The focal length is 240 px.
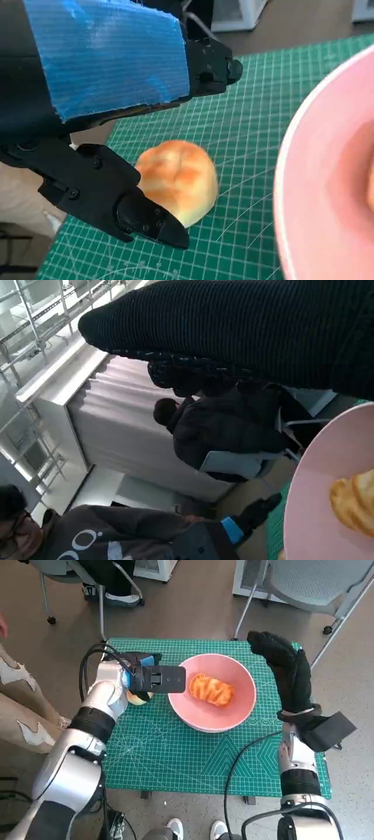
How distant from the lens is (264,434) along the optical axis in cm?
107.8

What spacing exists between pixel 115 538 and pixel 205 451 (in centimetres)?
59.2

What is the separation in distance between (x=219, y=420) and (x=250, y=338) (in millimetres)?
1063

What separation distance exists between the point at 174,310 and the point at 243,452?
1.092m

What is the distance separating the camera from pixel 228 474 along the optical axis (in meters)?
1.309

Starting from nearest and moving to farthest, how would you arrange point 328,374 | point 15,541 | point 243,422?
1. point 328,374
2. point 15,541
3. point 243,422

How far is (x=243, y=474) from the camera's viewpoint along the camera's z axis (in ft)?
4.274

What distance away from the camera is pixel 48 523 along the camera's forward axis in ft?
2.456

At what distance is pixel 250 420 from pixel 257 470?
33.0 cm

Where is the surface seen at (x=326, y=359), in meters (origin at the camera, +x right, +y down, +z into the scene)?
(0.037, -0.016, 0.061)

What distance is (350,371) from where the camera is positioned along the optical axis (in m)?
0.059

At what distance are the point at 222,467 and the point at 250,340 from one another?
1.213 m

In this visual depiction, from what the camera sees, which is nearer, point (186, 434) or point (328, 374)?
point (328, 374)

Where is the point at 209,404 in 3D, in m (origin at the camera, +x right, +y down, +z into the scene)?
(0.115, -0.074, 1.181)

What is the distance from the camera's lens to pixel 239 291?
0.067m

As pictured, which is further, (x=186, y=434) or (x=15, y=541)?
(x=186, y=434)

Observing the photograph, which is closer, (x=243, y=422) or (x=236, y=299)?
(x=236, y=299)

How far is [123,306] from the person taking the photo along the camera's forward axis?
0.266 feet

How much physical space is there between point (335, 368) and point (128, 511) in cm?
86.3

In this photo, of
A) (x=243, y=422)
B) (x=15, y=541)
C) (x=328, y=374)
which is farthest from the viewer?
(x=243, y=422)

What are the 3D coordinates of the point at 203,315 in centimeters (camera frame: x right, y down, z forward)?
(0.5, -3.1, 7.0)

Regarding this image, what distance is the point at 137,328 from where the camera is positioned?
0.080m

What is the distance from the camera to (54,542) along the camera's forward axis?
70.0cm
